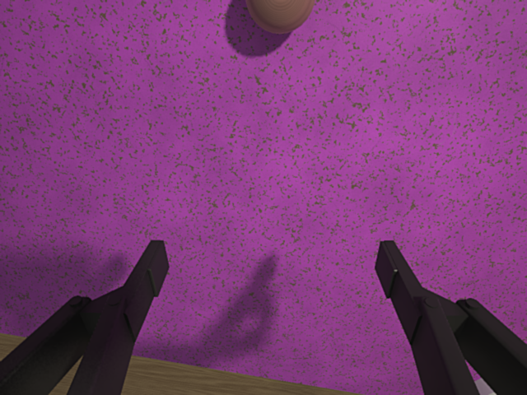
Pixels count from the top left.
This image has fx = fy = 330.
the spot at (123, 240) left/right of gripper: Left
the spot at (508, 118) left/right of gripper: Right
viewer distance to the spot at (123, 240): 0.29 m
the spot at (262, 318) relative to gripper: Left by 0.01 m, down by 0.16 m, forward by 0.09 m
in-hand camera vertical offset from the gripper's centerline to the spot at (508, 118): Up by 0.04 m
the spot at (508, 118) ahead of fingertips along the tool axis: 0.10 m
